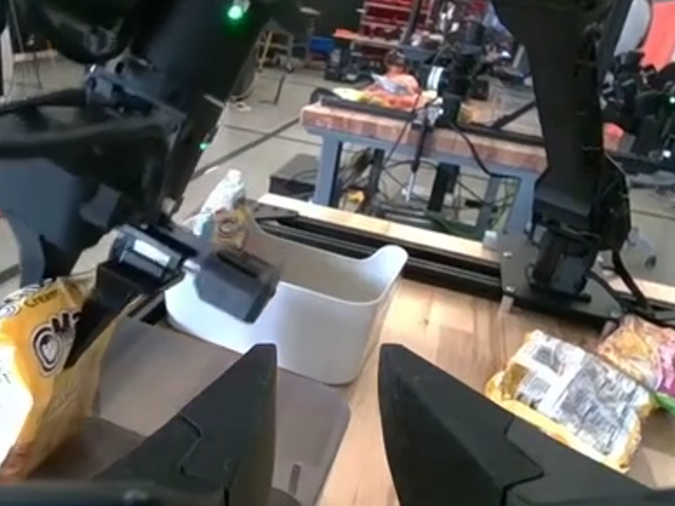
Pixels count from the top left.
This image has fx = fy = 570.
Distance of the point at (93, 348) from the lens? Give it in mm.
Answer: around 305 mm
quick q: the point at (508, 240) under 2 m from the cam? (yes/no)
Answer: yes
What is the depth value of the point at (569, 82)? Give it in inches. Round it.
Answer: around 19 in
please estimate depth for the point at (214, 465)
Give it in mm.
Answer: around 59 mm
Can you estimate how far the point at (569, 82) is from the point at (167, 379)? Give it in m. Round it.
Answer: around 0.39 m
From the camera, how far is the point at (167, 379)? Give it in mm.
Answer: around 414 mm
